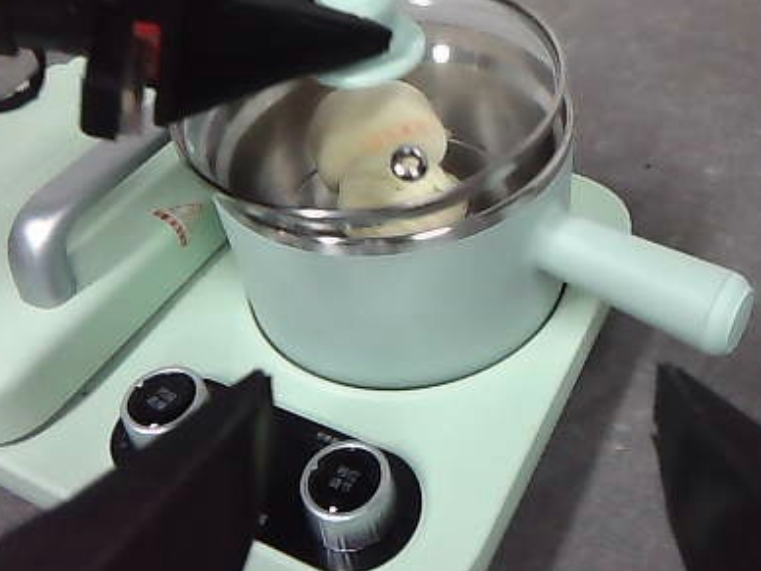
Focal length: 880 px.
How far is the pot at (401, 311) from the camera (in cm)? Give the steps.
True size ≈ 14.6 cm
Edge pixels: (283, 350), (572, 160)
Apparent size = √((572 − 283)² + (350 − 160)²) = 346 px
Depth = focal length × true size ÷ apparent size = 880 × 14.6 ÷ 346 = 37.1 cm
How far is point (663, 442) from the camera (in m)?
0.12
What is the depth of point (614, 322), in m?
0.46
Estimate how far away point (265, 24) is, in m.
0.30
